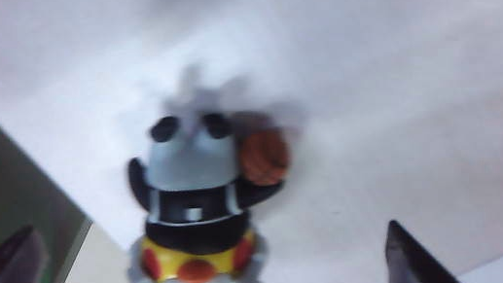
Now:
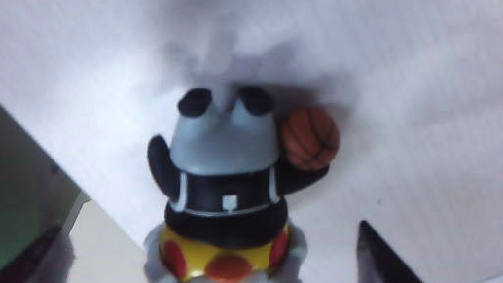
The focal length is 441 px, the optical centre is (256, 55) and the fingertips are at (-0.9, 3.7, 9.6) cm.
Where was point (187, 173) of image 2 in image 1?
[159, 190]
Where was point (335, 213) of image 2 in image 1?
[298, 222]
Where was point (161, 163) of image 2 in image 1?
[139, 182]
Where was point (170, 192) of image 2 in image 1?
[147, 206]
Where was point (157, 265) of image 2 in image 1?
[137, 270]
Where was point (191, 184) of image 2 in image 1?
[162, 199]
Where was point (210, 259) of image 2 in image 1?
[181, 263]
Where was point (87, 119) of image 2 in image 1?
[76, 144]
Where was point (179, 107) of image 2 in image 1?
[151, 134]
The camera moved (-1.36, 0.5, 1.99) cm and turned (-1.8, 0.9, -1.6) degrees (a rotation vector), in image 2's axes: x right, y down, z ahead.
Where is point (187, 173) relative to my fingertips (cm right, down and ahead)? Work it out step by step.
Match in image 1: (159, 190)
Lens distortion: small
With the camera's turn undone = (159, 190) rotated by (1.8, -0.9, 1.6) degrees = (149, 173)
Shift in x = 149 − 187 = -38 px
Pixels from centre = 149 − 256 = -107 px
Depth = (focal length × move right − pixels from centre × move ahead) ÷ shift = (441 × (-1.36) − (-107) × 1.99) ÷ (-38) = (-599.76 − (-212.93)) ÷ (-38) = -386.83 ÷ (-38) = 10.2 cm
Right of the camera = (x − centre x) × depth ÷ focal length = (187 − 256) × 10.2 ÷ 441 = -1.6 cm
Down from the camera = (y − centre y) × depth ÷ focal length = (173 − 55) × 10.2 ÷ 441 = 2.7 cm
From the fingertips = (right, down, depth) − fingertips = (-1.6, 2.7, 10.2) − (-0.9, 3.7, 9.6) = (-0.7, -1.0, 0.6) cm
Between the fingers? maybe
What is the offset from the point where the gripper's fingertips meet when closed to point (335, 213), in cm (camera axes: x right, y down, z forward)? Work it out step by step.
Match in image 1: (298, 222)
Lens distortion: small
With the camera's turn undone = (298, 222) rotated by (1.8, -0.9, 1.6) degrees = (286, 207)
Shift in x = 286 − 335 = -49 px
Pixels from centre = 286 − 256 = 30 px
Depth = (focal length × move right − pixels from centre × move ahead) ÷ shift = (441 × (-1.36) − 30 × 1.99) ÷ (-49) = (-599.76 − 59.7) ÷ (-49) = -659.46 ÷ (-49) = 13.5 cm
Right of the camera = (x − centre x) × depth ÷ focal length = (335 − 256) × 13.5 ÷ 441 = 2.4 cm
Down from the camera = (y − centre y) × depth ÷ focal length = (213 − 55) × 13.5 ÷ 441 = 4.8 cm
From the fingertips = (right, down, depth) − fingertips = (2.4, 4.8, 13.5) − (-0.9, 3.7, 9.6) = (3.3, 1.1, 3.9) cm
Between the fingers? no
